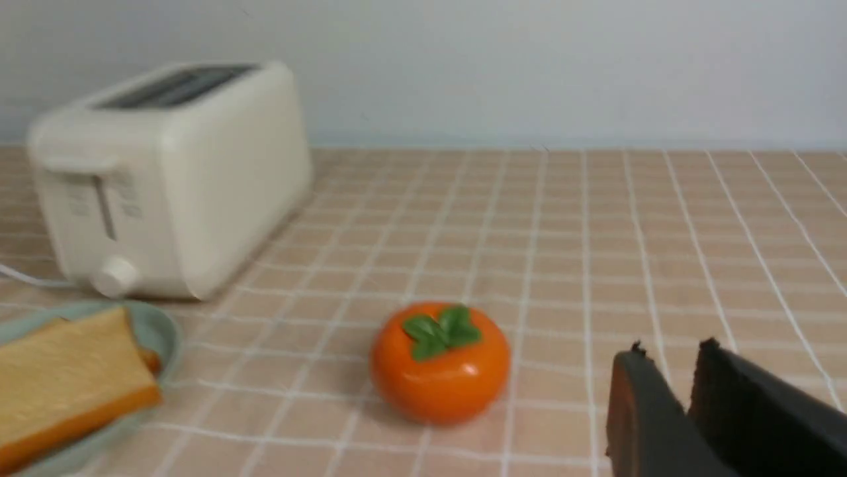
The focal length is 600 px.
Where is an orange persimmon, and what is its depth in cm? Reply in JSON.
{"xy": [441, 361], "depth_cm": 33.6}
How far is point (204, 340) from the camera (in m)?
0.456
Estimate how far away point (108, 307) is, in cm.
46.9
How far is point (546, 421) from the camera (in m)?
0.359
